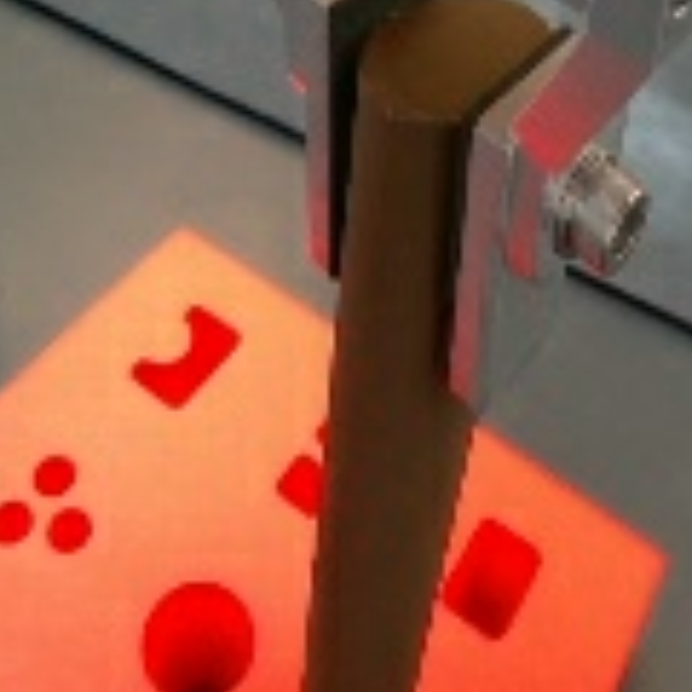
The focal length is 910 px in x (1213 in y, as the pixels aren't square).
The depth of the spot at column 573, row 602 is 304 mm.
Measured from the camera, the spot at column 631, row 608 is 304 mm away.
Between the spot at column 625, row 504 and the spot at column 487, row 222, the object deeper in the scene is the spot at column 625, row 504.
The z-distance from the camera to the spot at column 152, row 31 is 568 mm.
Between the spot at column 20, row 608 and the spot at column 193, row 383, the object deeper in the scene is the spot at column 193, row 383.
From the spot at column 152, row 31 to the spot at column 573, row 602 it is 389 mm.
